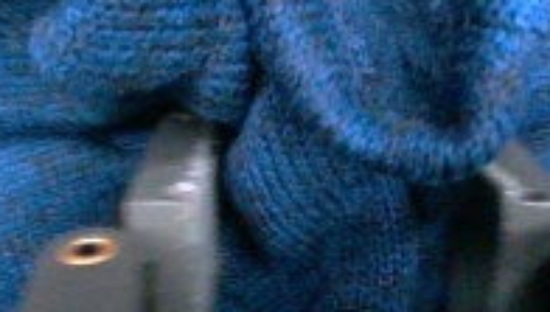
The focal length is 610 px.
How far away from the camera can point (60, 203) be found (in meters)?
0.093

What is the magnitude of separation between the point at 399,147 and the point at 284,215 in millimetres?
18

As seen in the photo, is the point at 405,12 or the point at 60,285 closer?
the point at 60,285

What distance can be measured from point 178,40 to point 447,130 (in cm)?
3.7

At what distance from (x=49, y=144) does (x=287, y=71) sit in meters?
0.041

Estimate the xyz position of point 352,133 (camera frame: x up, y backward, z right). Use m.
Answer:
(0.003, -0.077, 0.010)

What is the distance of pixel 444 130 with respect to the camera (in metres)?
0.079

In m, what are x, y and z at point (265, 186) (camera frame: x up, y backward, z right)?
(-0.004, -0.083, -0.001)

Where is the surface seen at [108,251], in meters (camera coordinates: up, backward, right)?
(-0.011, -0.069, -0.019)

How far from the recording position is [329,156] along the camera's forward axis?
0.081 metres

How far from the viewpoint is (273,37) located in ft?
0.252

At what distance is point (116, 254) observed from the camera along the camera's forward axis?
2.66 inches

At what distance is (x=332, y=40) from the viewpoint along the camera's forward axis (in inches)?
3.06

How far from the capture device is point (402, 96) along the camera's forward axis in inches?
3.23

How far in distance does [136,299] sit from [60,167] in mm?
39

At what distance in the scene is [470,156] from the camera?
7.7cm

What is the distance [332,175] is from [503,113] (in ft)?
0.076

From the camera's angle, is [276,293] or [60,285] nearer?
[60,285]

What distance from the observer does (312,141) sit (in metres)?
0.081
